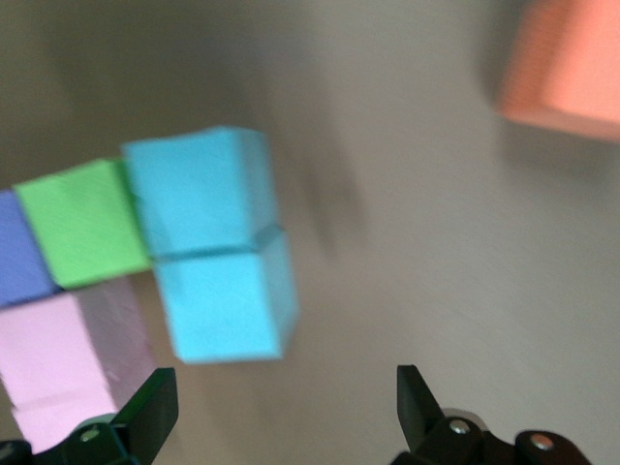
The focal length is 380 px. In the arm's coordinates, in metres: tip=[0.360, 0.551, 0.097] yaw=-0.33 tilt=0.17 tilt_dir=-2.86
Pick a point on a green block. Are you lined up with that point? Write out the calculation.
Green block: pixel (83, 232)
Going straight down, the gripper lands at: (315, 289)
Gap right in the picture ≈ -0.119 m
Gap up in the picture ≈ 0.051 m
Picture right, in the arm's axes = (cos(yaw), sin(yaw)) = (cos(-0.33), sin(-0.33)) = (0.946, -0.324)
Picture up, in the arm's axes = (-sin(yaw), cos(yaw)) = (0.324, 0.946)
Move = gap right × picture right + gap up × picture up = -0.119 × (0.946, -0.324) + 0.051 × (0.324, 0.946) = (-0.096, 0.087) m
Goal = tip + move = (0.360, 0.551) + (-0.096, 0.087) = (0.264, 0.638) m
Length of the move = √((-0.096)² + 0.087²) = 0.130 m
Lined up (within 0.02 m)? 0.130 ≥ 0.02, so no
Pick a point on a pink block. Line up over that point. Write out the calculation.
Pink block: pixel (53, 363)
Going straight down, the gripper lands at: (315, 289)
Gap right in the picture ≈ -0.150 m
Gap up in the picture ≈ -0.029 m
Picture right, in the arm's axes = (cos(yaw), sin(yaw)) = (cos(-0.33), sin(-0.33)) = (0.946, -0.324)
Picture up, in the arm's axes = (-sin(yaw), cos(yaw)) = (0.324, 0.946)
Move = gap right × picture right + gap up × picture up = -0.150 × (0.946, -0.324) + (-0.029) × (0.324, 0.946) = (-0.151, 0.021) m
Goal = tip + move = (0.360, 0.551) + (-0.151, 0.021) = (0.209, 0.572) m
Length of the move = √((-0.151)² + 0.021²) = 0.152 m
Lined up before moving (within 0.02 m)? 0.152 ≥ 0.02, so no
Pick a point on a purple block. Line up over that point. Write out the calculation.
Purple block: pixel (48, 341)
Going straight down, the gripper lands at: (315, 289)
Gap right in the picture ≈ -0.150 m
Gap up in the picture ≈ -0.015 m
Picture right, in the arm's axes = (cos(yaw), sin(yaw)) = (cos(-0.33), sin(-0.33)) = (0.946, -0.324)
Picture up, in the arm's axes = (-sin(yaw), cos(yaw)) = (0.324, 0.946)
Move = gap right × picture right + gap up × picture up = -0.150 × (0.946, -0.324) + (-0.015) × (0.324, 0.946) = (-0.147, 0.034) m
Goal = tip + move = (0.360, 0.551) + (-0.147, 0.034) = (0.213, 0.585) m
Length of the move = √((-0.147)² + 0.034²) = 0.151 m
Lined up before moving (within 0.02 m)? 0.151 ≥ 0.02, so no
